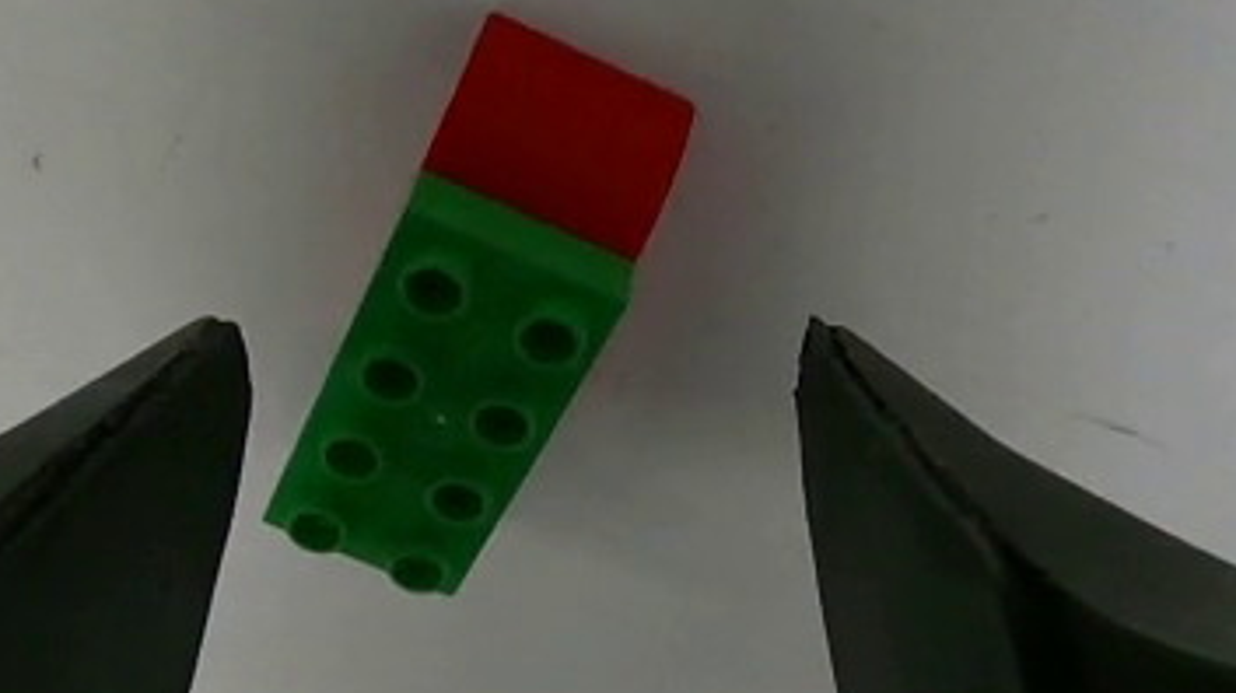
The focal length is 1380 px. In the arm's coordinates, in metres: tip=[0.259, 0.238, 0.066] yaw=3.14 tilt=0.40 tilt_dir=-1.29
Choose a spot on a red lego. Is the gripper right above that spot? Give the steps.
Red lego: pixel (558, 134)
Where the gripper would land: (562, 206)
Offset right in the image: about -0.001 m
Offset up in the image: about 0.007 m
Image right, in the arm's axes = (cos(yaw), sin(yaw)) = (cos(3.14), sin(3.14)) = (-1.000, 0.002)
Image up, in the arm's axes = (-sin(yaw), cos(yaw)) = (-0.002, -1.000)
Move = offset right * image right + offset up * image up = -0.001 * (-1.000, 0.002) + 0.007 * (-0.002, -1.000) = (0.001, -0.007) m
Target = tip + move = (0.259, 0.238) + (0.001, -0.007) = (0.260, 0.231) m
Length of the move = sqrt(0.001^2 + (-0.007)^2) = 0.007 m
Lined up (within 0.02 m)? 0.007 < 0.02, so yes
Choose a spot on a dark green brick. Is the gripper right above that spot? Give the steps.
Dark green brick: pixel (488, 316)
Where the gripper would land: (562, 206)
Offset right in the image: about -0.008 m
Offset up in the image: about -0.013 m
Image right, in the arm's axes = (cos(yaw), sin(yaw)) = (cos(3.14), sin(3.14)) = (-1.000, 0.002)
Image up, in the arm's axes = (-sin(yaw), cos(yaw)) = (-0.002, -1.000)
Move = offset right * image right + offset up * image up = -0.008 * (-1.000, 0.002) + (-0.013) * (-0.002, -1.000) = (0.008, 0.013) m
Target = tip + move = (0.259, 0.238) + (0.008, 0.013) = (0.267, 0.251) m
Length of the move = sqrt(0.008^2 + 0.013^2) = 0.015 m
Lined up (within 0.02 m)? 0.015 < 0.02, so yes
